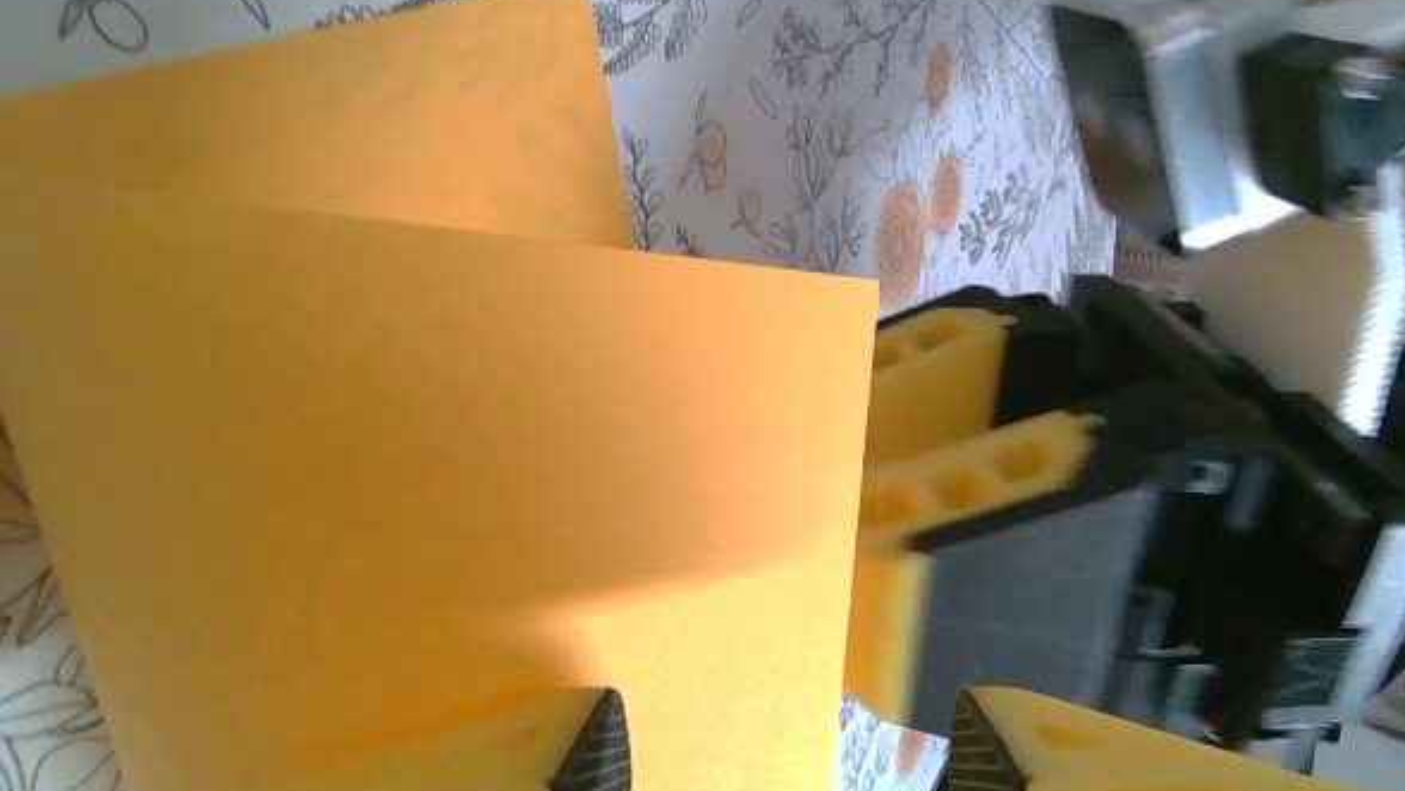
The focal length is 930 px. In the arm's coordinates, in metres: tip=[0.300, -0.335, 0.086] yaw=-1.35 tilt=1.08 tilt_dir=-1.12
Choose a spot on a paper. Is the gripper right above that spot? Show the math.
Paper: at (464, 113)
Going straight down, the gripper lands at: (665, 689)
Offset right in the image ≈ 0.027 m (as if seen from straight overhead; perspective puts the point's pixel left of the landing spot)
Offset up in the image ≈ 0.063 m
Image right, in the arm's axes = (cos(yaw), sin(yaw)) = (cos(-1.35), sin(-1.35)) = (0.219, -0.976)
Image up, in the arm's axes = (-sin(yaw), cos(yaw)) = (0.976, 0.219)
Move = offset right × image right + offset up × image up = 0.027 × (0.219, -0.976) + 0.063 × (0.976, 0.219) = (0.067, -0.013) m
Goal = tip + move = (0.300, -0.335) + (0.067, -0.013) = (0.367, -0.348) m
Length of the move = √(0.067² + (-0.013)²) = 0.068 m
Lined up (within 0.02 m)? 0.068 ≥ 0.02, so no
